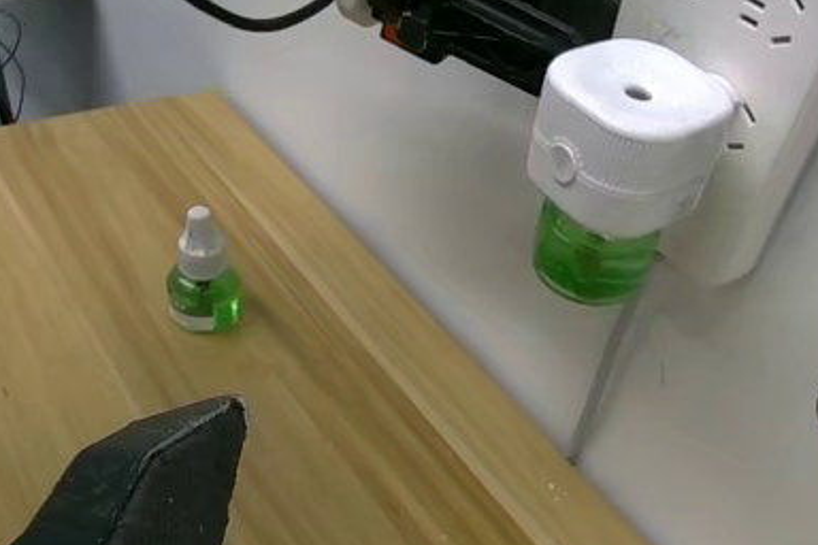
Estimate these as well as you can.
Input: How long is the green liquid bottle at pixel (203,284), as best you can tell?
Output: Estimated 2.9 inches.
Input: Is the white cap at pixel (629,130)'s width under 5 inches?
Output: yes
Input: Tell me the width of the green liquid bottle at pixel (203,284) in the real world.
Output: Around 1.3 inches across.
